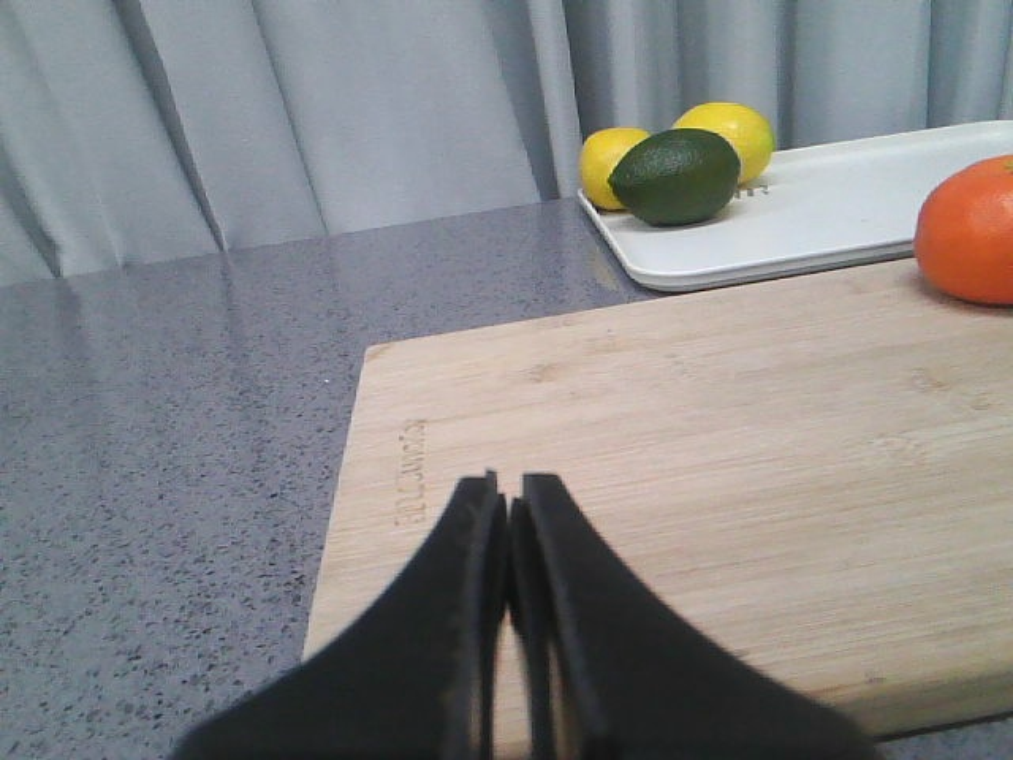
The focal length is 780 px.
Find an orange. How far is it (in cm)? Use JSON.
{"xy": [966, 217], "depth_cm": 31.2}
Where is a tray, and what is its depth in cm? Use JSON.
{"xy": [828, 206], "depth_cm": 52.7}
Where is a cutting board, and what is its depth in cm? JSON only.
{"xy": [785, 447], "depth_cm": 24.8}
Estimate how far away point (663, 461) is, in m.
0.25
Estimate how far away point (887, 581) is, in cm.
19.0
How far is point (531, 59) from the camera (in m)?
0.64
